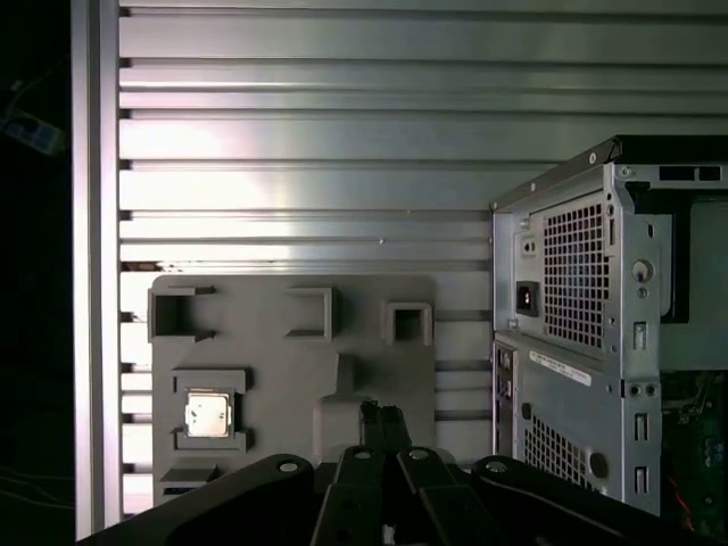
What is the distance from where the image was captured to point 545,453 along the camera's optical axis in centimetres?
25.6

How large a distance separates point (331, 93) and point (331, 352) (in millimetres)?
202

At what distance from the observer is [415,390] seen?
0.351 metres

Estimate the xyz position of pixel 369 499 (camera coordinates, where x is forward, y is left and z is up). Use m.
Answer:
(0.091, -0.002, -0.044)

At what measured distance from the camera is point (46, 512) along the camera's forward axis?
118.7 cm

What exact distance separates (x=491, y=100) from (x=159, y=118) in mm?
262

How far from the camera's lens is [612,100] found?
355 millimetres

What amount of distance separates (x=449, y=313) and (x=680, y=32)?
28.9cm

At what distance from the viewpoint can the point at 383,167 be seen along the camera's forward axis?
354 millimetres

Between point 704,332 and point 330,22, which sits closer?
point 704,332

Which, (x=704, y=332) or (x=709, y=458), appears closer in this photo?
(x=704, y=332)

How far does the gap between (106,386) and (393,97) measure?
32.0cm

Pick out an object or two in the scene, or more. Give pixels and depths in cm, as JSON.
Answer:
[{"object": "grey holder plate", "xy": [286, 388], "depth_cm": 34.8}, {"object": "cpu", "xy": [208, 412], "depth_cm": 33.4}]

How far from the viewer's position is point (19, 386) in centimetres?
117.6

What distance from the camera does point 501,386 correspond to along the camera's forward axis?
0.332m

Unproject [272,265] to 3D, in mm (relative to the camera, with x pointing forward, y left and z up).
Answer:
(354, 70, 13)

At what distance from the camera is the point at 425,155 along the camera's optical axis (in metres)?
0.354

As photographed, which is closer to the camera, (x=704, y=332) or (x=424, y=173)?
(x=704, y=332)
